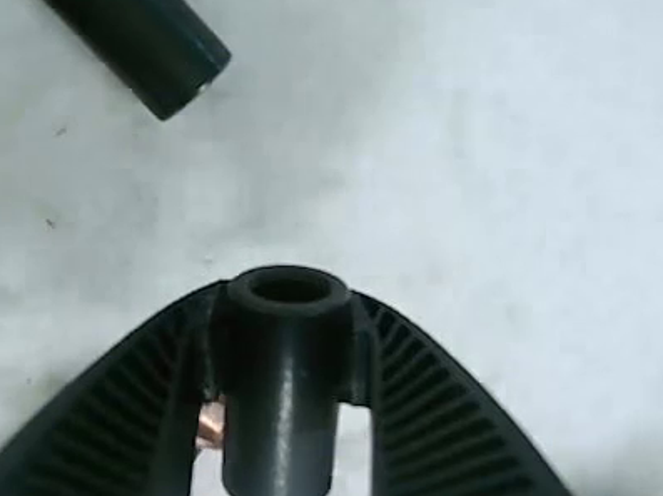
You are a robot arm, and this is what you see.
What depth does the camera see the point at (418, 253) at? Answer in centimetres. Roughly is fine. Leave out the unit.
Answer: 17
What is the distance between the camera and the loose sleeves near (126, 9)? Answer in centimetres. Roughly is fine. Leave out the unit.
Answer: 13
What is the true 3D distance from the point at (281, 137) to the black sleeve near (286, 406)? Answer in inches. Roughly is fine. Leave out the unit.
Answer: 2
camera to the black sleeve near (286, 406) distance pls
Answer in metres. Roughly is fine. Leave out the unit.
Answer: 0.12
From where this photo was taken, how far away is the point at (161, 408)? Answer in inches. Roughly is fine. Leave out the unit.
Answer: 4
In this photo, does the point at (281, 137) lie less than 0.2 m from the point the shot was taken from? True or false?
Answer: true
